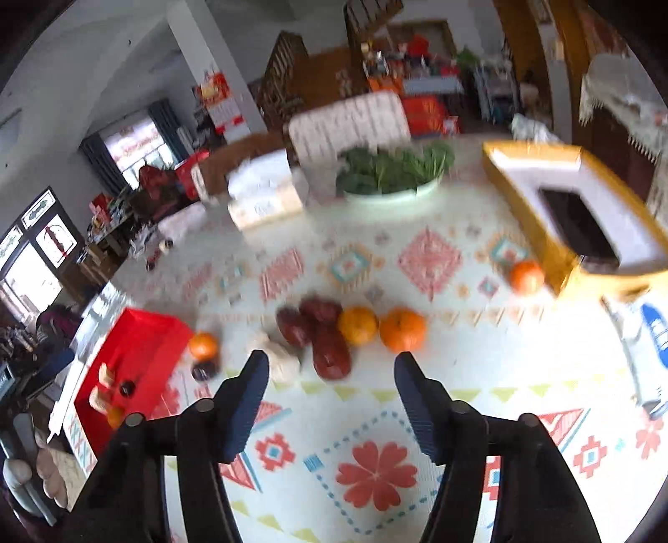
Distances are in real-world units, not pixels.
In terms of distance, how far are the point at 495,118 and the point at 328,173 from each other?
349.7 cm

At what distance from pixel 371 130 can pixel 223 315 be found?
30.43 inches

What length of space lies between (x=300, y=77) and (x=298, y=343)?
440.4 centimetres

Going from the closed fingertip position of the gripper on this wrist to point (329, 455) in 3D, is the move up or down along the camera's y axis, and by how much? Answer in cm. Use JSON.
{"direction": "down", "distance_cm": 8.5}

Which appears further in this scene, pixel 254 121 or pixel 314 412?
pixel 254 121

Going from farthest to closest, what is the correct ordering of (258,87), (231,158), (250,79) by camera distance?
(250,79), (258,87), (231,158)

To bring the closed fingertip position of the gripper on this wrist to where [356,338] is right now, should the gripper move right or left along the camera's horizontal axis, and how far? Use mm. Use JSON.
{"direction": "right", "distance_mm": 20}

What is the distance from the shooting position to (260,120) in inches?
92.29

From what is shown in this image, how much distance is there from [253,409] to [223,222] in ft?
1.825

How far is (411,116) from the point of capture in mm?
1694

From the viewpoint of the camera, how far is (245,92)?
2.051 meters

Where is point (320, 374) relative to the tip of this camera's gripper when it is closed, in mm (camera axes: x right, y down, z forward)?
(-9, 31, 63)

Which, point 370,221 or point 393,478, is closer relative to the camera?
point 393,478

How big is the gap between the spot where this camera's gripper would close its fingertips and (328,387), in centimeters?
8.4

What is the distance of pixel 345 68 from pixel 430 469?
13.557 ft

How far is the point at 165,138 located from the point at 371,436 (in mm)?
7540

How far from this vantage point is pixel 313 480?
0.147 m

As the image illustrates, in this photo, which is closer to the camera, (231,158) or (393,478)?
(393,478)

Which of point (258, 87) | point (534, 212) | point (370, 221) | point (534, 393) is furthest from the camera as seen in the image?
point (258, 87)

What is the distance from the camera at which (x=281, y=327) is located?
229 mm

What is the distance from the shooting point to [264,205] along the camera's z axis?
42.8cm

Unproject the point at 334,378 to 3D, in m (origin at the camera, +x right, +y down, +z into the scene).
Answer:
(0.004, 0.069, 0.188)

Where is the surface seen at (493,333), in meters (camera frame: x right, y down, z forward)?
(0.134, 0.037, 0.177)

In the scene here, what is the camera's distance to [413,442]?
147mm

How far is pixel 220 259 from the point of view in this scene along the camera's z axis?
1.392 ft

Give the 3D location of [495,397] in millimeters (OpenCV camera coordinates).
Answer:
(119, 78, 144)

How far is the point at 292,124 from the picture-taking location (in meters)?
0.779
